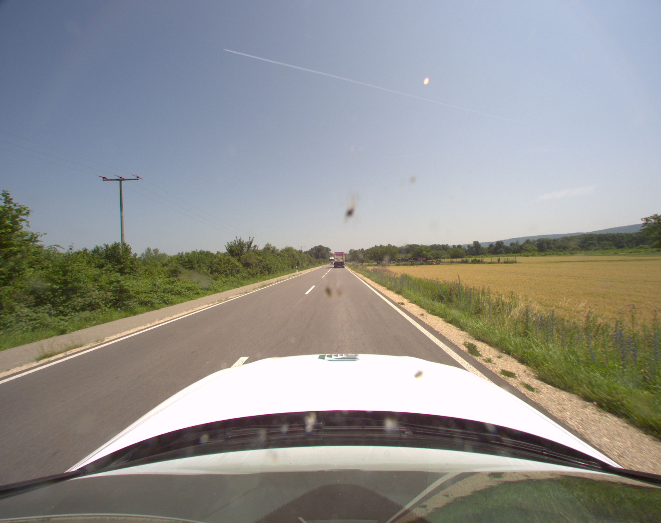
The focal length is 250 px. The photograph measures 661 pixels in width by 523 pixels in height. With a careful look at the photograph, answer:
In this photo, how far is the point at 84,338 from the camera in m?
6.73

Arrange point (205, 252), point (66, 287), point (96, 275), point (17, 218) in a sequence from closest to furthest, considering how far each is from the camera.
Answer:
point (17, 218) < point (66, 287) < point (96, 275) < point (205, 252)

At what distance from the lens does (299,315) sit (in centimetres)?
710

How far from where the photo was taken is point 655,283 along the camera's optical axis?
15.2 metres

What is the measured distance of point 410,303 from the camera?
9314 mm

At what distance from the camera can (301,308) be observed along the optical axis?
8.26 m

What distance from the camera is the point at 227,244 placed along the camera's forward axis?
38.9 meters

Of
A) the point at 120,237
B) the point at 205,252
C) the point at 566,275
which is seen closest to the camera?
the point at 566,275

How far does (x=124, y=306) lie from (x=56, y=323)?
104 inches

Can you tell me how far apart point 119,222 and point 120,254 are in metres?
4.77

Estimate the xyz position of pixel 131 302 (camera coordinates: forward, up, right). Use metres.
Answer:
(10.45, -1.77, -8.59)

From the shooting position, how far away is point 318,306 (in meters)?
8.51

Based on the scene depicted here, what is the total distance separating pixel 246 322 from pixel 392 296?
6.57 metres

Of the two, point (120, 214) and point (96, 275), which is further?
point (120, 214)

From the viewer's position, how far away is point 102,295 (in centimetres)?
948

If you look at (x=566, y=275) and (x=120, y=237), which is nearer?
(x=566, y=275)

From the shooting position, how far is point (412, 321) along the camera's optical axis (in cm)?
622

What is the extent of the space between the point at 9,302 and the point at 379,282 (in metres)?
16.3

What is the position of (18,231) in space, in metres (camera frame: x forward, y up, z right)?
(7.16, 0.82, -9.17)

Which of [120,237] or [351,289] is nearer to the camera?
[351,289]

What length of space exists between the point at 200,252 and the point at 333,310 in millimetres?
42031

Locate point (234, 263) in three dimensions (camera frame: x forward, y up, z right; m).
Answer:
(23.50, -0.33, -9.57)

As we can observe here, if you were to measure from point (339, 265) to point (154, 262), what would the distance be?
37096 millimetres
